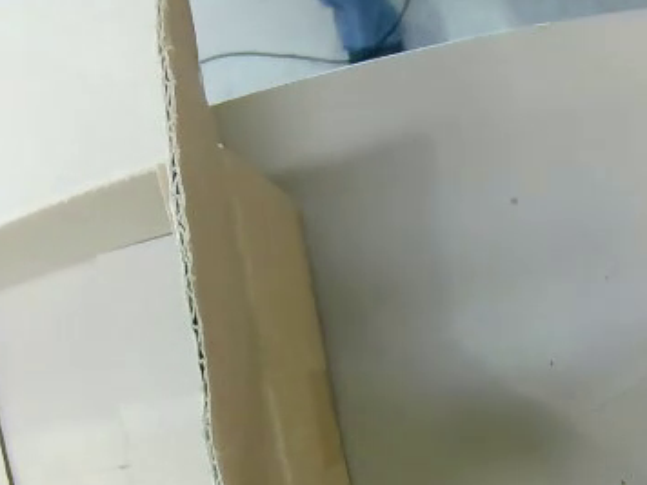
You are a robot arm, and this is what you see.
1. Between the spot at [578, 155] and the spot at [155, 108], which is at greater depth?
the spot at [578, 155]
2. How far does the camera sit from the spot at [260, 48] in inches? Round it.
About 52 inches from the camera.
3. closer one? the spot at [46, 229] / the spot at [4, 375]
The spot at [46, 229], it seems.
